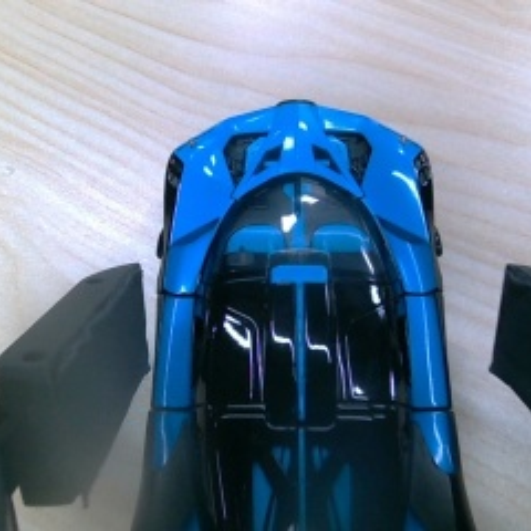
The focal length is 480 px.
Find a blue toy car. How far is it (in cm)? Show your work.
Position in the image: (304, 436)
Endpoints: (158, 314), (441, 314)
Span in pixels = 441 − 158 = 283 px
Real span ≈ 4.9 cm
Depth = focal length × real span ÷ span in pixels = 480 × 4.9 ÷ 283 = 8.3 cm
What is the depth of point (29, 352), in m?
0.065
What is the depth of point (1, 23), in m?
0.180
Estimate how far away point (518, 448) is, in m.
0.115
